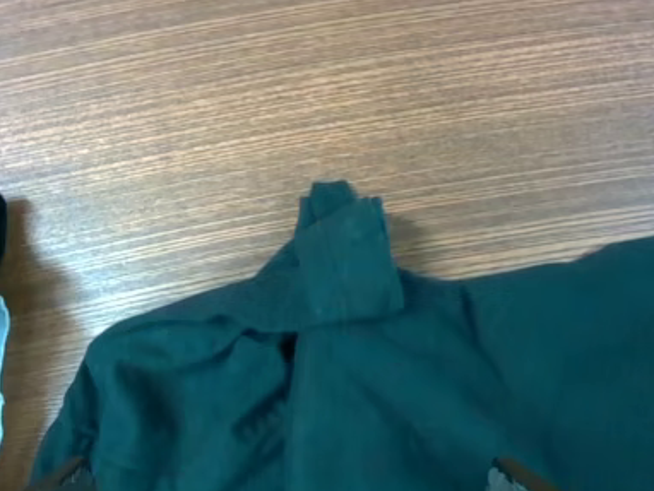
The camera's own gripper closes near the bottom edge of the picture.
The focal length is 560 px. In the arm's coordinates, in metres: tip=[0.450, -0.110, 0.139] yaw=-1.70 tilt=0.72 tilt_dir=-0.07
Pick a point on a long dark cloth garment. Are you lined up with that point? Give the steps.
Long dark cloth garment: at (291, 416)
Going straight down, the gripper lands at: (310, 459)
Gap right in the image ≈ -0.007 m
Gap up in the image ≈ 0.016 m
Image right, in the arm's axes = (cos(yaw), sin(yaw)) = (cos(-1.70), sin(-1.70)) = (-0.129, -0.992)
Image up, in the arm's axes = (-sin(yaw), cos(yaw)) = (0.992, -0.129)
Move = gap right × image right + gap up × image up = -0.007 × (-0.129, -0.992) + 0.016 × (0.992, -0.129) = (0.017, 0.005) m
Target = tip + move = (0.450, -0.110) + (0.017, 0.005) = (0.467, -0.105) m
Length of the move = √(0.017² + 0.005²) = 0.018 m
Lined up (within 0.02 m)? 0.018 < 0.02, so yes
